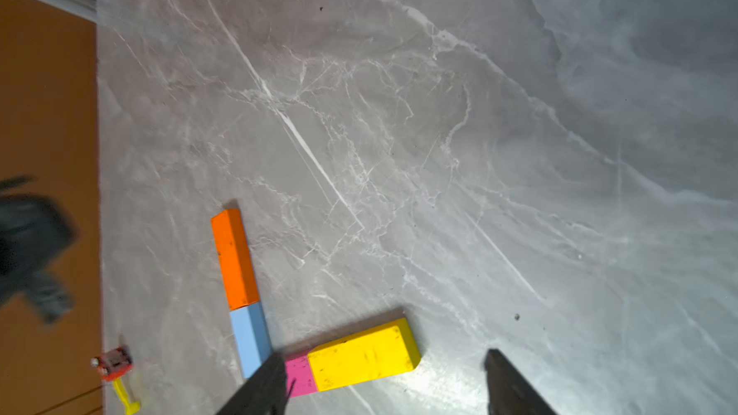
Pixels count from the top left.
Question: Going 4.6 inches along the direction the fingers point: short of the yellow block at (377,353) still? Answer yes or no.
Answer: No.

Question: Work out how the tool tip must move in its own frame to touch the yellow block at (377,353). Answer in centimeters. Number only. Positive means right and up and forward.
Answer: (-0.8, -8.6, 7.1)

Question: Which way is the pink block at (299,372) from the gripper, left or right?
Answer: left

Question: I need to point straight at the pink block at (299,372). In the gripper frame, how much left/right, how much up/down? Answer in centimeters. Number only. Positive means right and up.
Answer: (-7.4, -13.0)

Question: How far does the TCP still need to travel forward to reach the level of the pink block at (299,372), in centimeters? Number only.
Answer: 8.8

